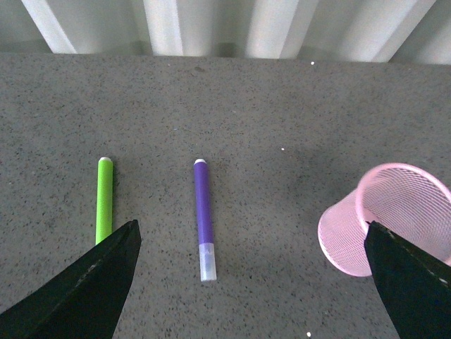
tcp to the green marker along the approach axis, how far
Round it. 0.14m
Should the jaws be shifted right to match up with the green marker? No
